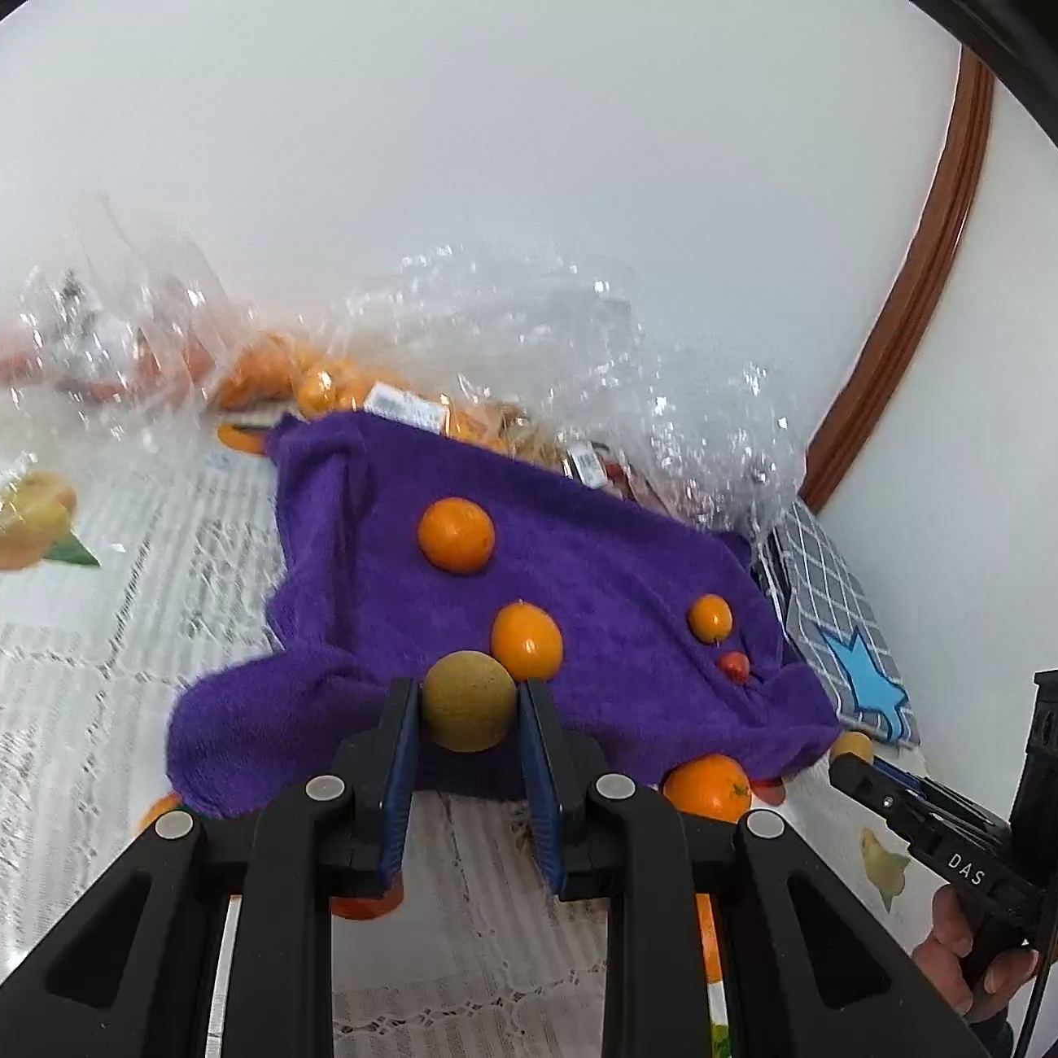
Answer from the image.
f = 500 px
the yellow fruit at [468, 692] vs the purple towel at [360, 611] nearer: the yellow fruit
grip width for the yellow fruit at [468, 692]: 0.9 inches
the orange at [526, 637] depth estimate: 8.3 inches
